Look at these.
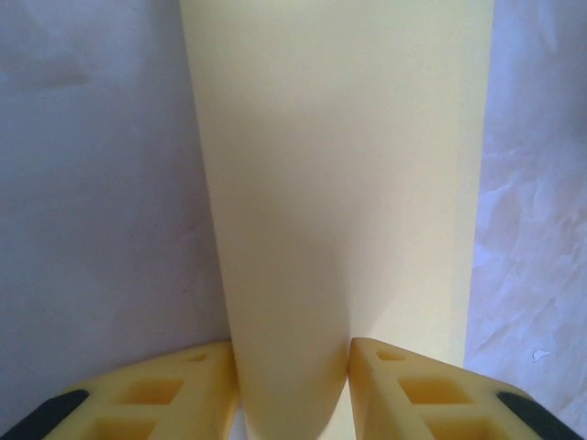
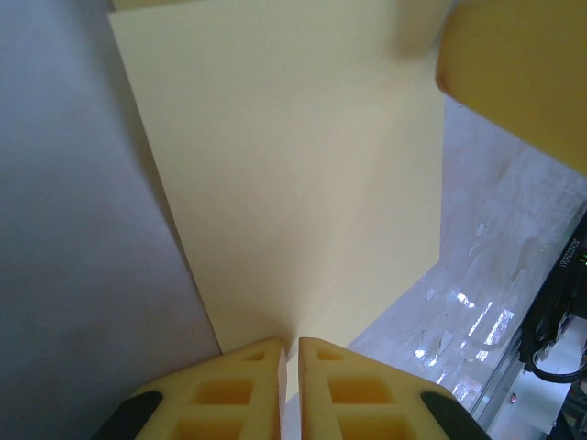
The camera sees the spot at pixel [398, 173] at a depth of 112 millimetres.
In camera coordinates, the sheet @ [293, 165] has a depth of 82 millimetres.
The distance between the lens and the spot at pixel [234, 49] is 65 millimetres.
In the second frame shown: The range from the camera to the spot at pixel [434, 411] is 59 millimetres.
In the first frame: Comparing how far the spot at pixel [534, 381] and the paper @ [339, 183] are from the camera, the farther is the spot at pixel [534, 381].
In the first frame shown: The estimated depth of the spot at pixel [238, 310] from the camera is 88 millimetres.
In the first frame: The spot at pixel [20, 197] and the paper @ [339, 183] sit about 67 millimetres from each other.
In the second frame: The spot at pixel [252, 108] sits 71 millimetres from the camera.
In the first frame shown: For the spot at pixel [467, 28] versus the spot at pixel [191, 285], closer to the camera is the spot at pixel [191, 285].
